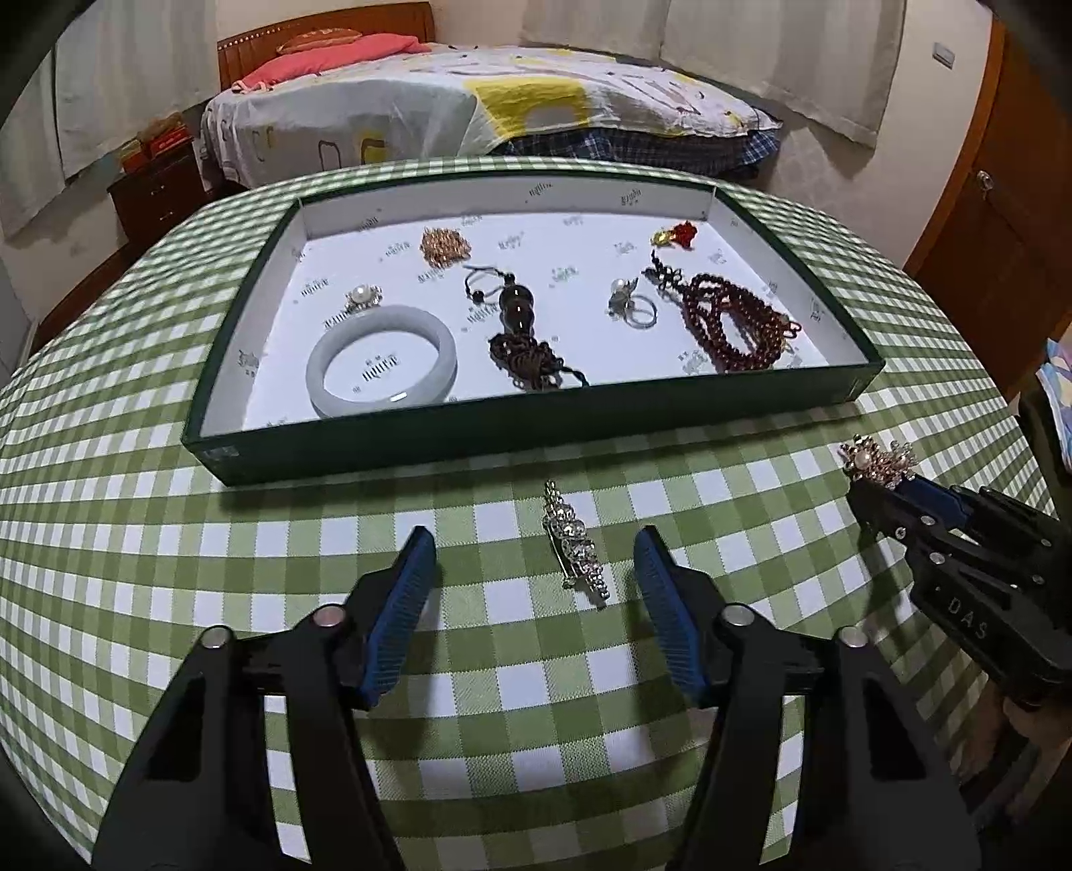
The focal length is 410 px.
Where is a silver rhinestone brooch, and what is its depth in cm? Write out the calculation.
Position in the image: (577, 545)
Opposite edges: (550, 480), (592, 602)
Size in the image = √((592 − 550)² + (602 − 480)²) = 129 px
Actual size ≈ 4.4 cm
Distance from the camera = focal length × actual size ÷ size in the image = 410 × 4.4 ÷ 129 = 14.0 cm
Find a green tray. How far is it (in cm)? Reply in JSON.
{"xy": [537, 429], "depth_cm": 14.6}
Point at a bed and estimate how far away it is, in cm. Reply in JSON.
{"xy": [470, 106], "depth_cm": 37.5}
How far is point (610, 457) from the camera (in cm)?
15.9
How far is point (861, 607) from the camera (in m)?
0.124
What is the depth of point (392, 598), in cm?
8.4
